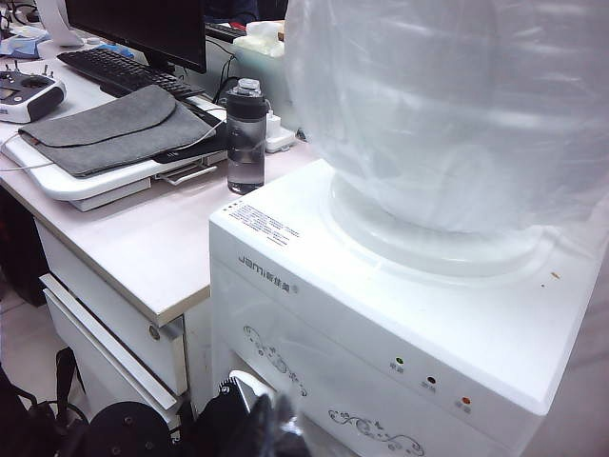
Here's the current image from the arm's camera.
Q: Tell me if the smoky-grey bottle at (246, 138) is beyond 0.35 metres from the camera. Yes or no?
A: yes
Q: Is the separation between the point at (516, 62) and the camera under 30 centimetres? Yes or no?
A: yes
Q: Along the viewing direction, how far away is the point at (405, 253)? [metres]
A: 0.344 metres
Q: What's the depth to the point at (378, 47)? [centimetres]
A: 25.2 centimetres
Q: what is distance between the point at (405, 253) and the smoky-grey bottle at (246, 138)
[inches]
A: 19.5 inches
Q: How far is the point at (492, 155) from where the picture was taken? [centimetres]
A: 25.9 centimetres
